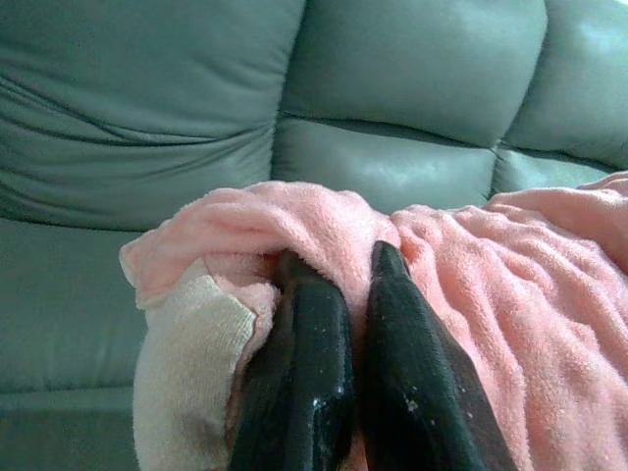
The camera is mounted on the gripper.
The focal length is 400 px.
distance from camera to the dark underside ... can't see any dark underside
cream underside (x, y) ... (x=190, y=343)
